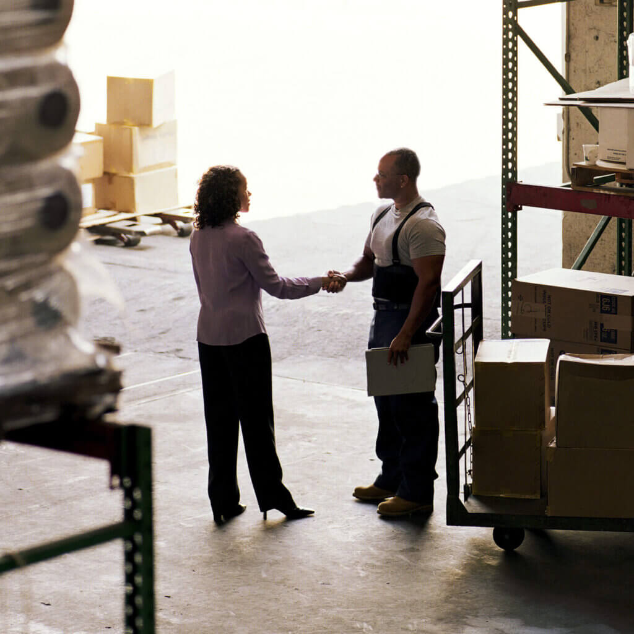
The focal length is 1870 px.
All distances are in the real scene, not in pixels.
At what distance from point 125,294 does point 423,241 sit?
9.66 m

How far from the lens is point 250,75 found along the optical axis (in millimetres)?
47215

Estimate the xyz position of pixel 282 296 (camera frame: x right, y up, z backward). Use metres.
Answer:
(-0.18, 0.11, -9.56)

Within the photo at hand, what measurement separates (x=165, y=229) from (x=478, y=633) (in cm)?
1632

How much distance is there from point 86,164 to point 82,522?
10.9m

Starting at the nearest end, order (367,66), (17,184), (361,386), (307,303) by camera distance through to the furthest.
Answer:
(17,184) < (361,386) < (307,303) < (367,66)

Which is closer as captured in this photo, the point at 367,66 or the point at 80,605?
the point at 80,605

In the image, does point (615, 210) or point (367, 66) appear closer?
point (615, 210)

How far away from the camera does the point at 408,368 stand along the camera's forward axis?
920cm

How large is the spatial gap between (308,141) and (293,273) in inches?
646

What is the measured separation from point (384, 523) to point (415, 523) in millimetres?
160

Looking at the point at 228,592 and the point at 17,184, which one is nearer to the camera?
the point at 17,184

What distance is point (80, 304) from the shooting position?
350cm

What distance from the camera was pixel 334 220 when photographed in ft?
82.5

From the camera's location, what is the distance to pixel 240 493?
34.5ft

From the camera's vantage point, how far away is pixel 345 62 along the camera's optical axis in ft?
166

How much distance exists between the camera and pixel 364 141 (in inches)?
1424

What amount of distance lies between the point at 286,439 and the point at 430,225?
3.14 meters

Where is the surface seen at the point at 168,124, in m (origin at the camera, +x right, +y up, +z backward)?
(-1.68, 2.18, -21.16)

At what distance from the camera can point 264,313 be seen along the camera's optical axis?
18.0m

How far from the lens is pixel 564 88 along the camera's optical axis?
10.1 metres

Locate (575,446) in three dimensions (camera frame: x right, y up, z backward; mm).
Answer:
(1110, -554, -8026)

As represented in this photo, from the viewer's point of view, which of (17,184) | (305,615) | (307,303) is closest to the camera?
(17,184)
